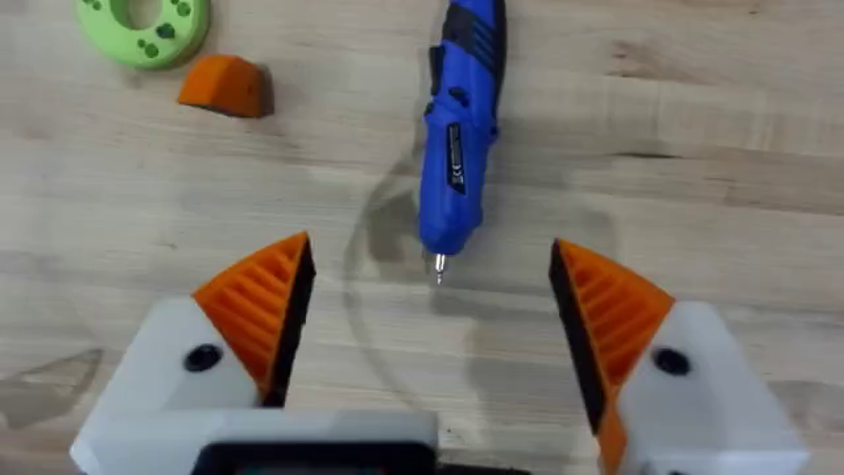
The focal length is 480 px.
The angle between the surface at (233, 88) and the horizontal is 89 deg.
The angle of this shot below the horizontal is 81 deg.
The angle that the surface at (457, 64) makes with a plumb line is 74 deg.
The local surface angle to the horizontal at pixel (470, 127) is 18 deg.
